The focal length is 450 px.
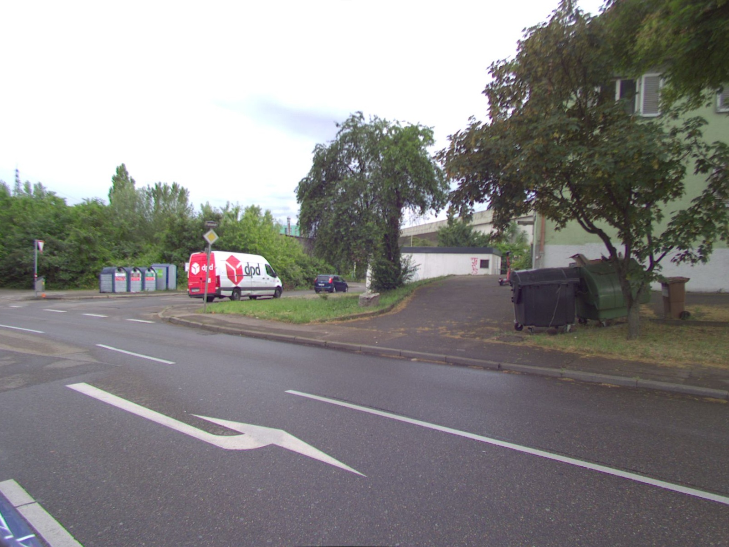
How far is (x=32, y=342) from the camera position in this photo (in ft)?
32.8

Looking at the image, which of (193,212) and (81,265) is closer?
(81,265)

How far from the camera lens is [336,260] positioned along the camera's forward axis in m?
17.1

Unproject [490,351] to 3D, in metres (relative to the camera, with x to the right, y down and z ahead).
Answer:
(2.38, 1.44, 8.72)

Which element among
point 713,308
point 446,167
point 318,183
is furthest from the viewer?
point 318,183

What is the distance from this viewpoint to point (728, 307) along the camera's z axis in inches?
463

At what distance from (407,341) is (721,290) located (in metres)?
11.0

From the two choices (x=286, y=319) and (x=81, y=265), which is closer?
(x=286, y=319)

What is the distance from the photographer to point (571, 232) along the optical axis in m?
15.8

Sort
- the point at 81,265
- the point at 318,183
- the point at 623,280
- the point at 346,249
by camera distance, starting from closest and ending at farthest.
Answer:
the point at 623,280, the point at 346,249, the point at 318,183, the point at 81,265

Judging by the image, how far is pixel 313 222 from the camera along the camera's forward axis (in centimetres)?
1839

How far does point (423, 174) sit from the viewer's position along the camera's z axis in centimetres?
1613

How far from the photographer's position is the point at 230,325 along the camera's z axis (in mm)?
13056

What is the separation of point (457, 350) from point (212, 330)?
713 cm

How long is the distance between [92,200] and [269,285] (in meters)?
25.7

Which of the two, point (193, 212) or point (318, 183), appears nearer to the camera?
point (318, 183)

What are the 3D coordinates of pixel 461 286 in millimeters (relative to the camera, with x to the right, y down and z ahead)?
(3702, 501, 17523)

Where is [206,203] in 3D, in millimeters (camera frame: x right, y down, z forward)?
(-16167, -6886, 45772)

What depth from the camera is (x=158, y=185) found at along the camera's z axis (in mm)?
41266

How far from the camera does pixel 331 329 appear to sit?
11780 mm

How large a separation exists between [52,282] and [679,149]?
4074 cm

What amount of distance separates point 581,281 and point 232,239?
34.4 metres

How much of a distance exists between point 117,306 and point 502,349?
19851 mm
